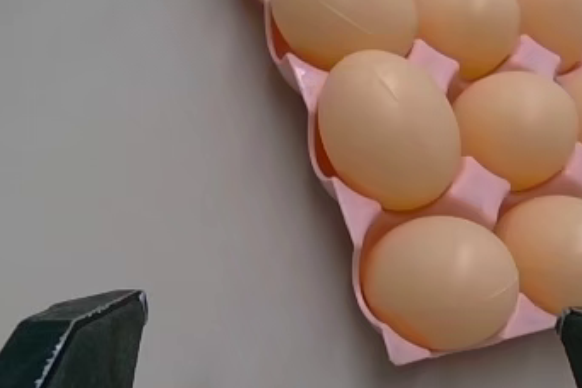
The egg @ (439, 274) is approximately 4 cm in width.
